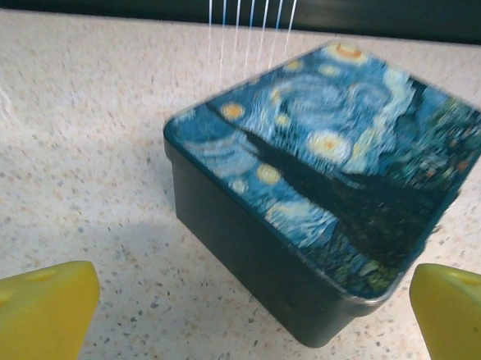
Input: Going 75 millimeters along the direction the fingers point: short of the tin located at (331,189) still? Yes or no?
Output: No.
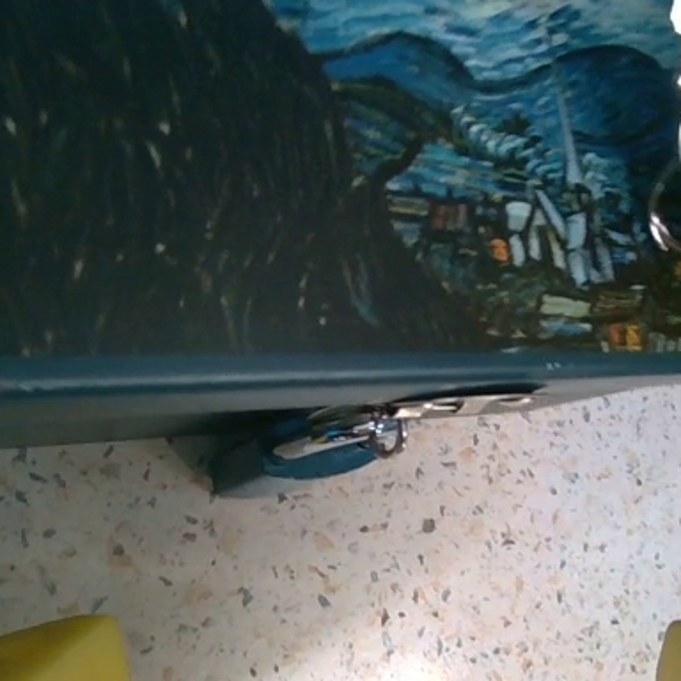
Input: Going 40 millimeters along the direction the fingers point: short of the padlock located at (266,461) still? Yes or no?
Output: No.
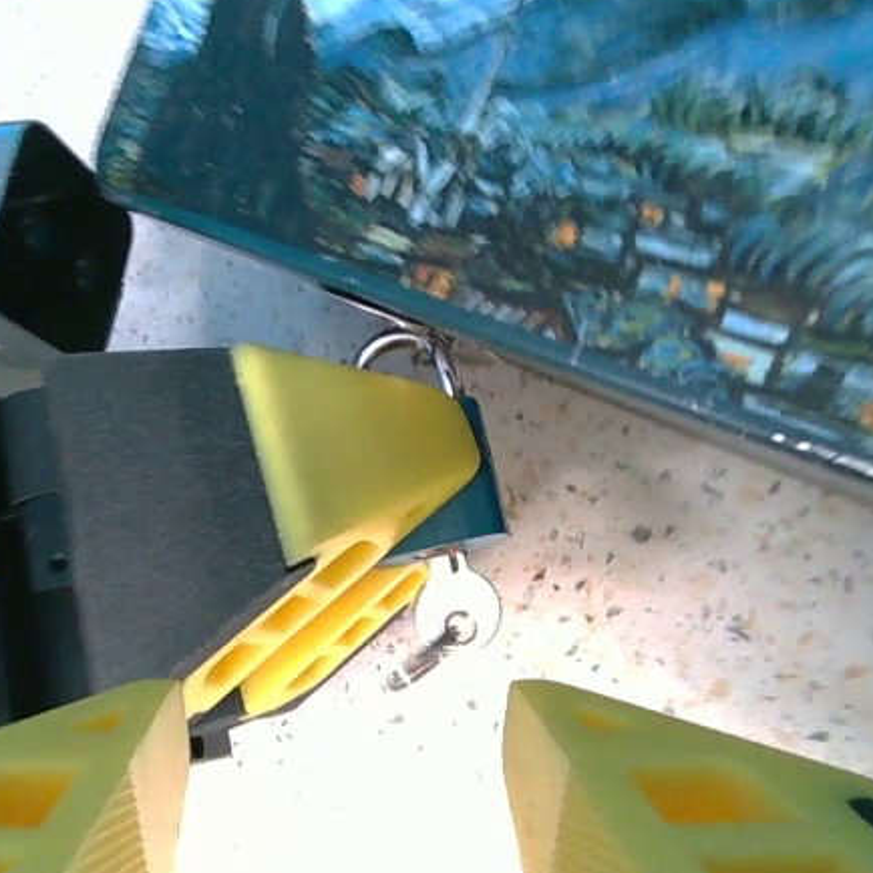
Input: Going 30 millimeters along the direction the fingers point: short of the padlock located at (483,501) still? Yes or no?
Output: Yes.
